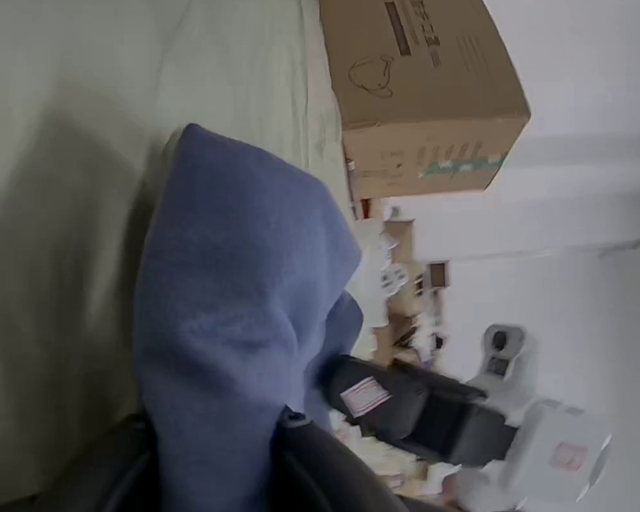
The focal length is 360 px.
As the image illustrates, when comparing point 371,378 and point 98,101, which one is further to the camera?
point 371,378

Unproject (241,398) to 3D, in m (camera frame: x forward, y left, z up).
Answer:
(0.080, 0.017, -0.034)

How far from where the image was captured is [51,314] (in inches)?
2.66

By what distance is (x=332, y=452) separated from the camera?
0.248ft

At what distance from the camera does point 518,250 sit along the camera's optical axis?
252.5 cm

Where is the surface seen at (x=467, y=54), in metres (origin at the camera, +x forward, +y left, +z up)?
(0.826, -0.413, 0.504)

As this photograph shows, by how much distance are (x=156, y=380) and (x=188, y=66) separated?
12.9cm

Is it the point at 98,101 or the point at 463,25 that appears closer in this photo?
the point at 98,101

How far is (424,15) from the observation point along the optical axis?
866mm

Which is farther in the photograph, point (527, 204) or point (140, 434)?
point (527, 204)

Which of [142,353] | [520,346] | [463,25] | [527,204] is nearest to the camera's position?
[142,353]

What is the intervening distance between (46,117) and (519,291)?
303.3 cm

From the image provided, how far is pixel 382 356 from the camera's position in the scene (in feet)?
5.316

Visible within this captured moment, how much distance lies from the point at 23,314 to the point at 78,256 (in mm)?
22

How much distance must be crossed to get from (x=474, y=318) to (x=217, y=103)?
280.4cm

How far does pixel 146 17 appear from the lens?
105 millimetres

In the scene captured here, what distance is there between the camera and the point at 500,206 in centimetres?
254.5

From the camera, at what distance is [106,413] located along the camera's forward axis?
0.084m

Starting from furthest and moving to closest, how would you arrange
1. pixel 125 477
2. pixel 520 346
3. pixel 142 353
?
pixel 520 346 → pixel 142 353 → pixel 125 477

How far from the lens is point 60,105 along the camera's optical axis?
0.069m

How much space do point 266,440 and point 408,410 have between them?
14.1 centimetres

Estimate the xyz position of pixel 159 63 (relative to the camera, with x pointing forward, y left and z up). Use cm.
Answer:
(11.4, 5.6, 7.3)

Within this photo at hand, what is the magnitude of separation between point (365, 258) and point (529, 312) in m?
2.306
